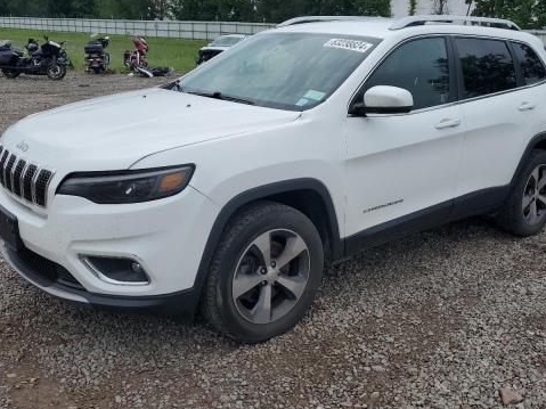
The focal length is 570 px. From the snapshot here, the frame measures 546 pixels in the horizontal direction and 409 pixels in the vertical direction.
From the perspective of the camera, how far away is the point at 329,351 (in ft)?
10.3

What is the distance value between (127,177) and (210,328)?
1.15 meters

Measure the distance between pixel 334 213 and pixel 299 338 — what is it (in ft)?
2.43

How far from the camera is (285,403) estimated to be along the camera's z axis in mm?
2738

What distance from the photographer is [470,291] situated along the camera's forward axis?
12.7ft

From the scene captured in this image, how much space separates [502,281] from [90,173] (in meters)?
2.91

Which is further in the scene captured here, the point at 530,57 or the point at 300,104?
the point at 530,57

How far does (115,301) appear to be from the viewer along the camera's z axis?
2.71 meters

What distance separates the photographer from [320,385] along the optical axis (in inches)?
113

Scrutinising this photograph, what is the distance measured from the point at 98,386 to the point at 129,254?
0.72 metres

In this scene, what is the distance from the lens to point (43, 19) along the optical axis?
6596cm

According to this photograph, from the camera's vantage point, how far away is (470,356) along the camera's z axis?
313 cm

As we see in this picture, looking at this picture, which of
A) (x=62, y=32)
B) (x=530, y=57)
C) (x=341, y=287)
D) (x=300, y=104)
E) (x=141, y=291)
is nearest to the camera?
(x=141, y=291)

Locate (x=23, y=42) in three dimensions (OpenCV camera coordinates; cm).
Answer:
(-1611, -1047, 3713)

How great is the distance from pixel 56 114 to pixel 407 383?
8.28 feet

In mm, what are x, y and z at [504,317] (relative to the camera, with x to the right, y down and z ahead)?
(1451, 707, 3544)

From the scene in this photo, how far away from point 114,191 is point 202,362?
3.40 feet

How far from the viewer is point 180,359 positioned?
10.0ft

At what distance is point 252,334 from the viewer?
3.11 m

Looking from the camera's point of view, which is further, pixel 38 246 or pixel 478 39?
pixel 478 39

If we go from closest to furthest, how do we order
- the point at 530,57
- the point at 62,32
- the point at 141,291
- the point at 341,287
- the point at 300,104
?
the point at 141,291 → the point at 300,104 → the point at 341,287 → the point at 530,57 → the point at 62,32

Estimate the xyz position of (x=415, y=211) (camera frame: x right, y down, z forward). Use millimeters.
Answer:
(950, 45, 3765)

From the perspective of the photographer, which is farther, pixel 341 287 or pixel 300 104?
pixel 341 287
